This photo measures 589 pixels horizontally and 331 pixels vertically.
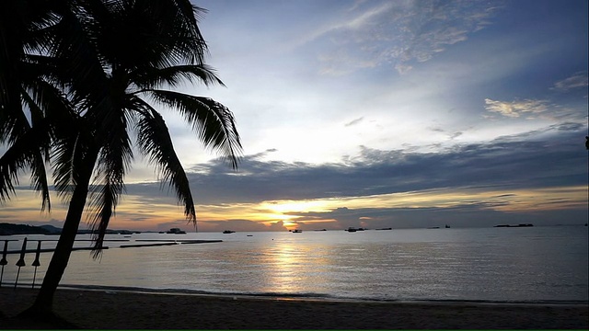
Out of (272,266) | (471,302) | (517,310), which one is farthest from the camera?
(272,266)

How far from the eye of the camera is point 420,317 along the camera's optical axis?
1314 cm

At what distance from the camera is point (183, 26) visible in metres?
9.00

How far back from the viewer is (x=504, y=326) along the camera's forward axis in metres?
11.9

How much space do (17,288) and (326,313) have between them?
48.7 feet

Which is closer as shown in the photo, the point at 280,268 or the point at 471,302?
the point at 471,302

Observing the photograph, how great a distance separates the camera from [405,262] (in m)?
50.8

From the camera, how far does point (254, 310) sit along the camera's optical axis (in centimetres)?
1413

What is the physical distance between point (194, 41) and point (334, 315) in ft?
31.3

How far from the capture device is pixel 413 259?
55.6 metres

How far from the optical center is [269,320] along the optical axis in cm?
1255

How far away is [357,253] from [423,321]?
206 ft

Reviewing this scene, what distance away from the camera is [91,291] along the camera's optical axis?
18297 mm

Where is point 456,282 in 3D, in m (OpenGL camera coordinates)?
(12.31, -8.95, -30.92)

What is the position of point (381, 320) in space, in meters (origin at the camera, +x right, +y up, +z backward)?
(2.73, -4.87, -12.73)

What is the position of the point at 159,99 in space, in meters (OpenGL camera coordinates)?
(-3.76, 1.83, -11.30)

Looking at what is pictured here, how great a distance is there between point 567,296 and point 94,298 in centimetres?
2575

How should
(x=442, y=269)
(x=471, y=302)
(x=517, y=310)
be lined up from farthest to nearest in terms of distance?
(x=442, y=269)
(x=471, y=302)
(x=517, y=310)

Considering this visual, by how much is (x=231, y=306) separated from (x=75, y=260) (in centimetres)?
4348

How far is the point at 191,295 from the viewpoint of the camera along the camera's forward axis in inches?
734

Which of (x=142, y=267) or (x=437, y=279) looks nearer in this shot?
(x=437, y=279)

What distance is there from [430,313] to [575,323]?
164 inches

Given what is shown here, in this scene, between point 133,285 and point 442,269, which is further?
point 442,269
